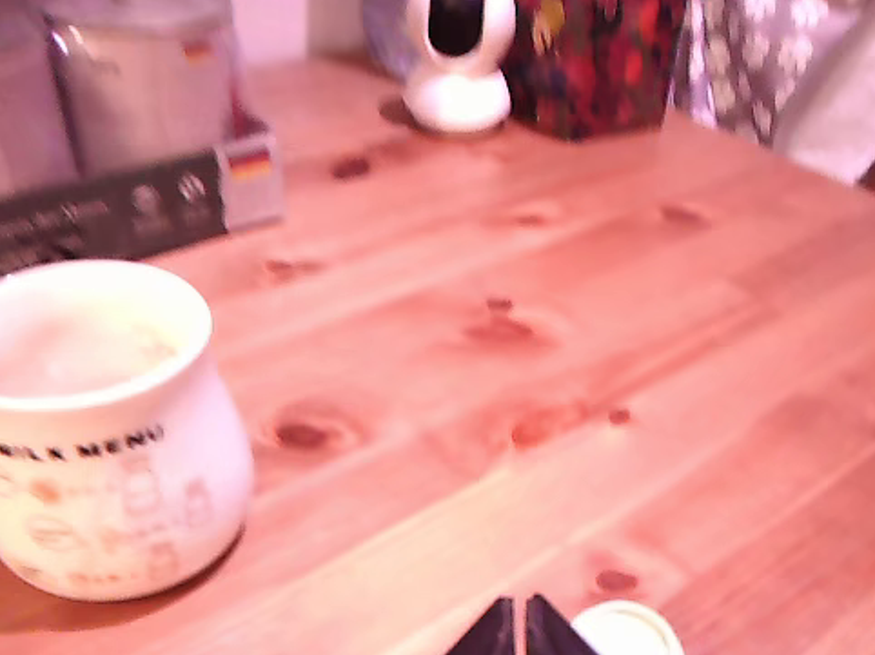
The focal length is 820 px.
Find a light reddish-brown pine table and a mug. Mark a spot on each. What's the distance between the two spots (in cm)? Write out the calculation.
Light reddish-brown pine table: at (770, 400), depth ≈ 41.6 cm
Mug: at (89, 425), depth ≈ 24.1 cm
Difference in the image plane ≈ 26.0 cm
Depth difference = 41.6 - 24.1 = 17.5 cm
Distance = √(difference in the image plane² + depth difference²) = √(26.0² + 17.5²) = 31.3 cm
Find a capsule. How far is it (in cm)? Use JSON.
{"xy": [634, 648], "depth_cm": 24.9}
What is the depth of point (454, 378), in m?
0.408
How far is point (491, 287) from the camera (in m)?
0.477
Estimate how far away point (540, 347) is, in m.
0.435
